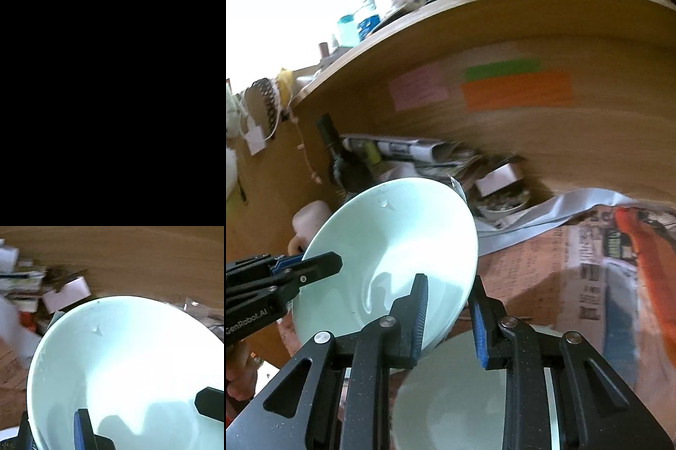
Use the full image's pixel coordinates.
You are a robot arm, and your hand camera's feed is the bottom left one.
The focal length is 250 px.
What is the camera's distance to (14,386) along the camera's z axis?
29.3 centimetres

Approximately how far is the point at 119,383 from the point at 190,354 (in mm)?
57

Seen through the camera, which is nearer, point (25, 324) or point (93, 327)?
point (93, 327)

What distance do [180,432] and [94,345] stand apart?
0.08 meters

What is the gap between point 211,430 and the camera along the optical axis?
151mm

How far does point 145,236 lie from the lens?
17.30 inches

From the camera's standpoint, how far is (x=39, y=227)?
14.92 inches

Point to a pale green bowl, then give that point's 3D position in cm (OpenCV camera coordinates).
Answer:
(140, 384), at (2.0, 3.1, 17.1)

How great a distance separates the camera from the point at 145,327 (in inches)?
7.01

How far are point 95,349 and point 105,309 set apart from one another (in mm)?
27

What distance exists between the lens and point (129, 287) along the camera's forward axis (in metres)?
0.49

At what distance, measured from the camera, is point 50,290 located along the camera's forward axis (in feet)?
1.22

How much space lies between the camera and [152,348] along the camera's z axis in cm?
18.0

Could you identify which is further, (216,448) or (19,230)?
(19,230)

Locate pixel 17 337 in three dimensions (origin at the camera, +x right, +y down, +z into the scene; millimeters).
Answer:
(-125, -1, 322)

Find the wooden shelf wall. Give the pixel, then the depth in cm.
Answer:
(181, 252), 47.8 cm

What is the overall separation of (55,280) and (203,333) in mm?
265

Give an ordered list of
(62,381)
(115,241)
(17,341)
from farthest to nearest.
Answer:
1. (115,241)
2. (17,341)
3. (62,381)

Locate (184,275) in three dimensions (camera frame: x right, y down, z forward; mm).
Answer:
(156, -131, 509)
